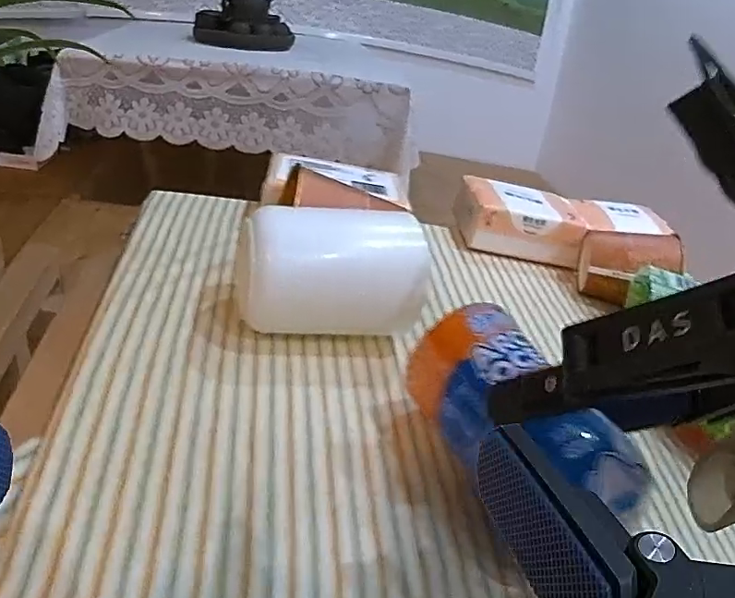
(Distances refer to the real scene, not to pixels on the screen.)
Pixel (522, 470) from pixel (657, 347), distance? -> 0.073 meters
Need the camera-distance difference: pixel (517, 299) minus pixel (522, 470). -> 0.342 meters
So is pixel (155, 549) further from the camera than 0.1 meters, would you say? -> Yes
Please report the distance between the lens and pixel (342, 391). -> 0.304 meters
Depth-wise, which is further back, pixel (128, 543) or pixel (657, 347)? -> Pixel (128, 543)
Guess how far pixel (120, 30) is from the lens. -> 1.241 meters
